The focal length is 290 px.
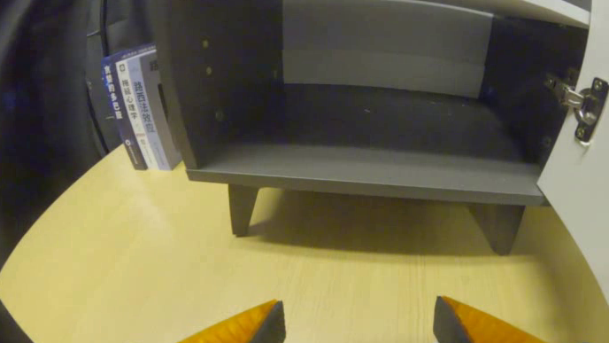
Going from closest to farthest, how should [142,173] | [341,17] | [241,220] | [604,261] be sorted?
[604,261], [241,220], [341,17], [142,173]

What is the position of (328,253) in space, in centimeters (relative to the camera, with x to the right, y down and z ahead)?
(2.5, 10.6, 31.3)

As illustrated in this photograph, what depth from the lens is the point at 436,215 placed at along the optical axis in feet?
1.131

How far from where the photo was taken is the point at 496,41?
338 mm

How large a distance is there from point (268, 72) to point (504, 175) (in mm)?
356

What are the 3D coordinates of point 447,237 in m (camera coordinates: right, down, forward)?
(0.171, 0.091, 0.310)

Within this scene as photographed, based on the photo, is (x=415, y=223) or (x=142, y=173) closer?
(x=415, y=223)

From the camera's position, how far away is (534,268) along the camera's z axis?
245mm

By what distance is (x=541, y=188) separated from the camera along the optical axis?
19.4 cm

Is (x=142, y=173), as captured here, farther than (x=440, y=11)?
Yes

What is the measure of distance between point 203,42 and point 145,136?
12.14 inches

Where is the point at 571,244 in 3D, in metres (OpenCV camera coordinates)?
(0.357, 0.107, 0.257)

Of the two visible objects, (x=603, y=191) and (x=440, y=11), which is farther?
(x=440, y=11)

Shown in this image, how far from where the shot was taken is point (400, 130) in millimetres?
315

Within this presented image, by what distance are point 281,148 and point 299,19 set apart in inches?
11.63

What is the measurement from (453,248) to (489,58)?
35.8 centimetres

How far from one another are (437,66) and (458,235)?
321 millimetres

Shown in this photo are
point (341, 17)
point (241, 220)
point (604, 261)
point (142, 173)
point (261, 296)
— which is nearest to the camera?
point (604, 261)

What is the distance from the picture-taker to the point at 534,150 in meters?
0.244

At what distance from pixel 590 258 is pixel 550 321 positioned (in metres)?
0.142

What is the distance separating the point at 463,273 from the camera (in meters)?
0.263

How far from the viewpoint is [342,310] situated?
0.249 m

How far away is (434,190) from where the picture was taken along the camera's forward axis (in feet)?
0.712
